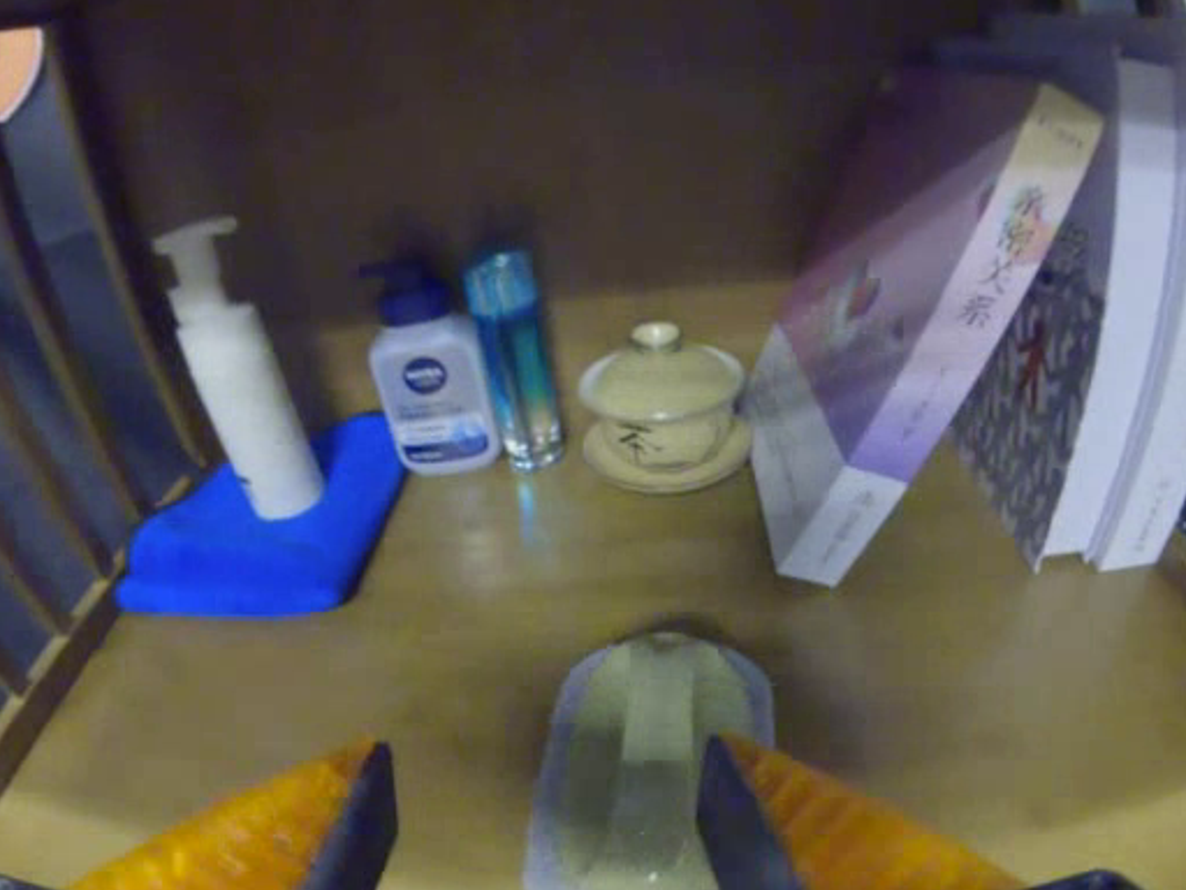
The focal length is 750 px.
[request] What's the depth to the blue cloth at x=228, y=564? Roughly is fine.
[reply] 33 centimetres
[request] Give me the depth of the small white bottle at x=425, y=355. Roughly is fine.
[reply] 37 centimetres
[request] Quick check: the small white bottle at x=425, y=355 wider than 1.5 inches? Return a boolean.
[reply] true
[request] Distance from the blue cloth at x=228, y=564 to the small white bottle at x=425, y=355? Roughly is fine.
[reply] 15 centimetres
